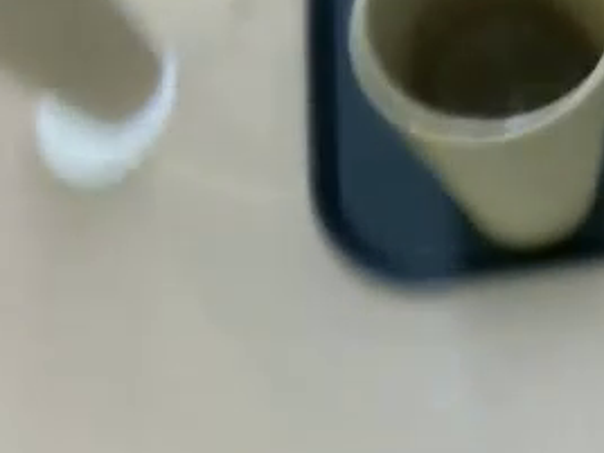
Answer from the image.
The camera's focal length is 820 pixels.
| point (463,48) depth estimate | 32.5 cm. |
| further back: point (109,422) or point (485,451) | Point (109,422). |
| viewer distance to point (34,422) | 44.5 cm. |
